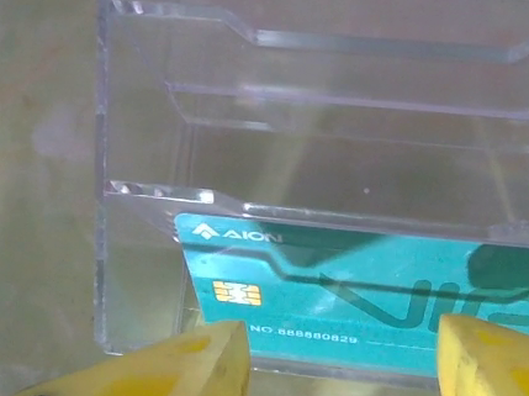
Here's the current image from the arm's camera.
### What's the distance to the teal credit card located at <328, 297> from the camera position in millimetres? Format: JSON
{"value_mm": 108}

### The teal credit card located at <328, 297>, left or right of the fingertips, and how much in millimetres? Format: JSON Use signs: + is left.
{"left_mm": 3}

